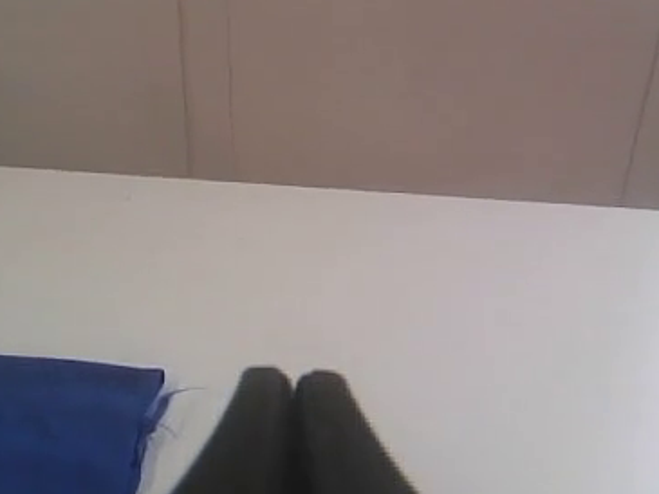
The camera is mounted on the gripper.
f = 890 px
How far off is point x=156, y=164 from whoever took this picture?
Around 45.6 inches.
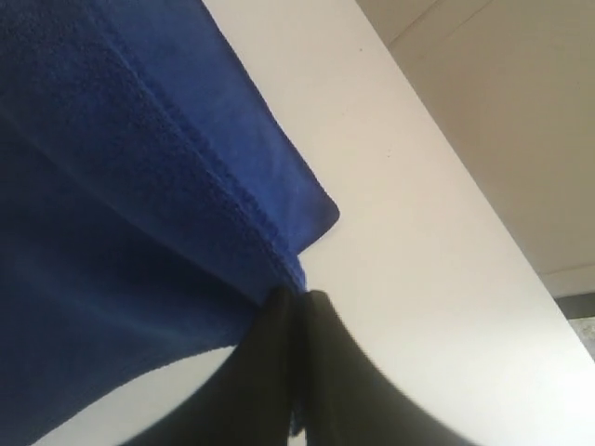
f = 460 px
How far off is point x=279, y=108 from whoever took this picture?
Around 16.3 inches.
